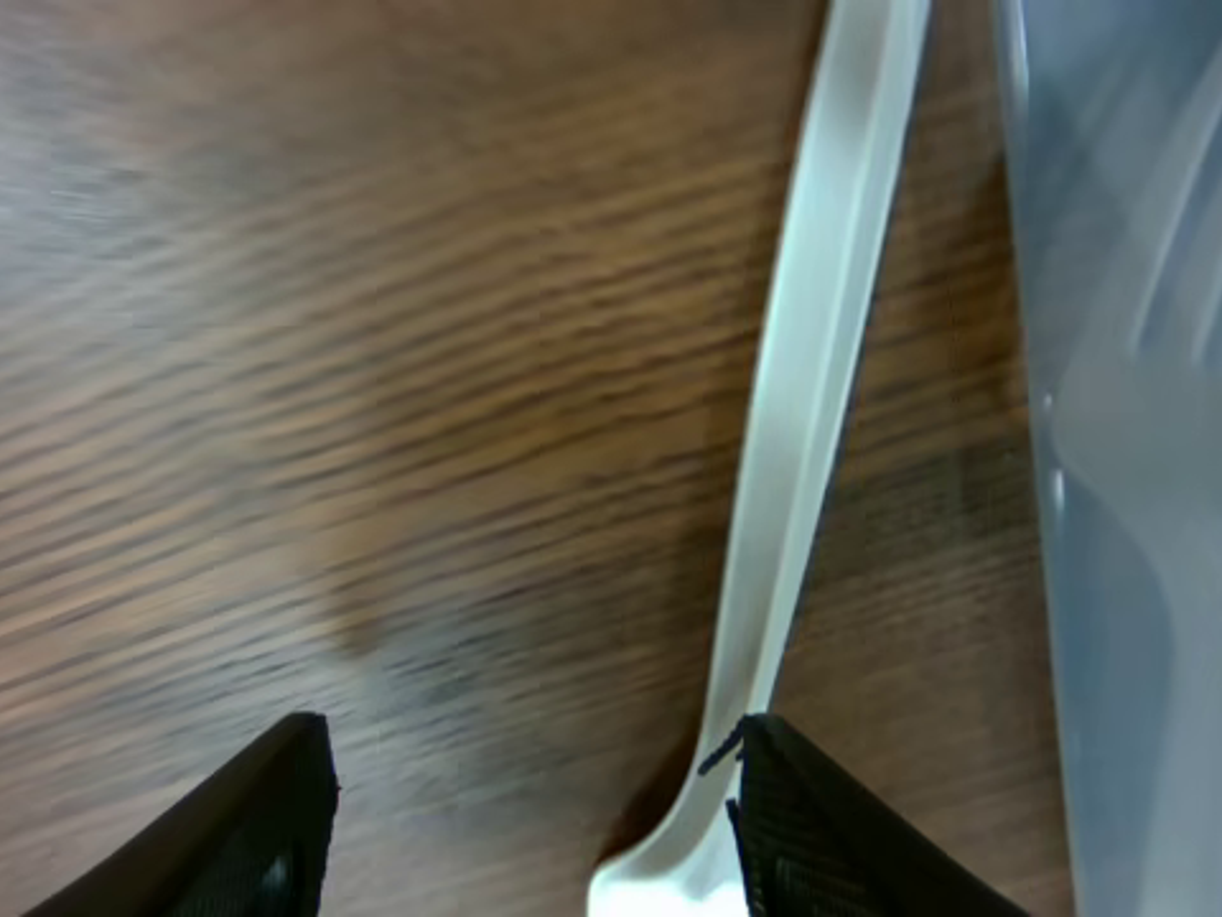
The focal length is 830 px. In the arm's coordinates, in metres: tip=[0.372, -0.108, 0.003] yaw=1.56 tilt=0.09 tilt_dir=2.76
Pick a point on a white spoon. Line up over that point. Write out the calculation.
White spoon: pixel (673, 877)
Spot straight below the gripper: (525, 663)
Error right in the picture ≈ 0.022 m
Error up in the picture ≈ -0.035 m
Picture right, in the arm's axes = (cos(yaw), sin(yaw)) = (cos(1.56), sin(1.56)) = (0.011, 1.000)
Picture up, in the arm's axes = (-sin(yaw), cos(yaw)) = (-1.000, 0.011)
Move = error right · picture right + error up · picture up = 0.022 · (0.011, 1.000) + (-0.035) · (-1.000, 0.011) = (0.035, 0.022) m
Goal = tip + move = (0.372, -0.108) + (0.035, 0.022) = (0.407, -0.086) m
Distance to move = √(0.035² + 0.022²) = 0.041 m
Lined up already (within 0.02 m)? 0.041 ≥ 0.02, so no
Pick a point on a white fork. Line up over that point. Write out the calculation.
White fork: pixel (1205, 441)
Spot straight below the gripper: (525, 663)
Error right in the picture ≈ 0.083 m
Error up in the picture ≈ 0.033 m
Picture right, in the arm's axes = (cos(yaw), sin(yaw)) = (cos(1.56), sin(1.56)) = (0.011, 1.000)
Picture up, in the arm's axes = (-sin(yaw), cos(yaw)) = (-1.000, 0.011)
Move = error right · picture right + error up · picture up = 0.083 · (0.011, 1.000) + 0.033 · (-1.000, 0.011) = (-0.032, 0.083) m
Goal = tip + move = (0.372, -0.108) + (-0.032, 0.083) = (0.340, -0.025) m
Distance to move = √((-0.032)² + 0.083²) = 0.089 m
Lined up already (within 0.02 m)? 0.089 ≥ 0.02, so no
